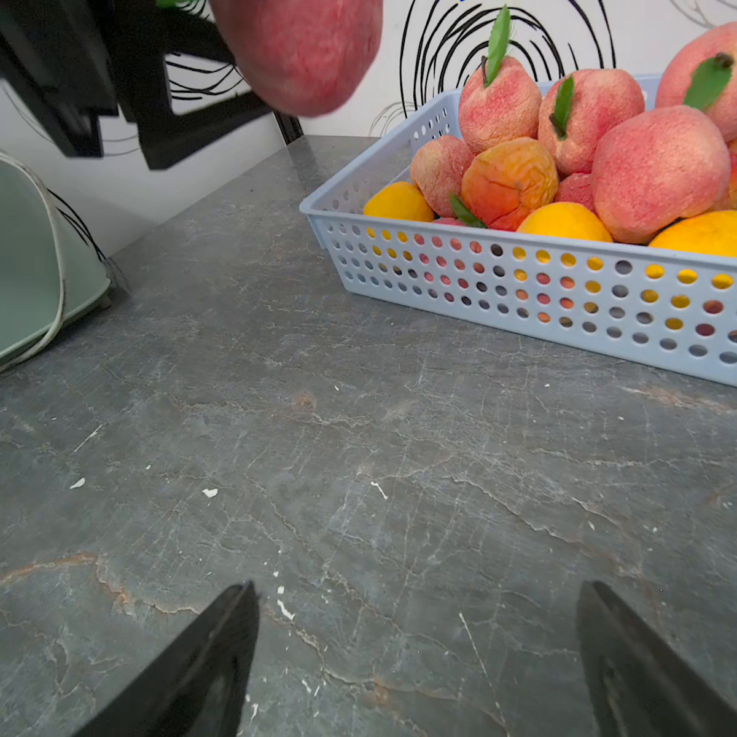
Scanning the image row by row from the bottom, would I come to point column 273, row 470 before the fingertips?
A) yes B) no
B
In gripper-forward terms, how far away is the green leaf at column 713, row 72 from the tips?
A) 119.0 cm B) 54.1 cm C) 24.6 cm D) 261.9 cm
C
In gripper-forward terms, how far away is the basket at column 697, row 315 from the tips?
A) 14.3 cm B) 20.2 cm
A
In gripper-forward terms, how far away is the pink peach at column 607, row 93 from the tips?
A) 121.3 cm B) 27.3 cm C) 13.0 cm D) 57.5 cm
B
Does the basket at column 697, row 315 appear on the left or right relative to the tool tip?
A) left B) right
B
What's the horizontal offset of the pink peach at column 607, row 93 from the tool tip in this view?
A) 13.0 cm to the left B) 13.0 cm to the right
B
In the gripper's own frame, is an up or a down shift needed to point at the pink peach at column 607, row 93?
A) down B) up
B
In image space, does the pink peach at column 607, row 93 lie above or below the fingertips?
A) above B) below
A
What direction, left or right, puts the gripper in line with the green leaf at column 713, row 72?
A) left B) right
B
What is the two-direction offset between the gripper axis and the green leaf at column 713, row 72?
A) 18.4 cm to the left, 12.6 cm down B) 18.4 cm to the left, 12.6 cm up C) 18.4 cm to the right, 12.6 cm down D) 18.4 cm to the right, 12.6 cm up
D
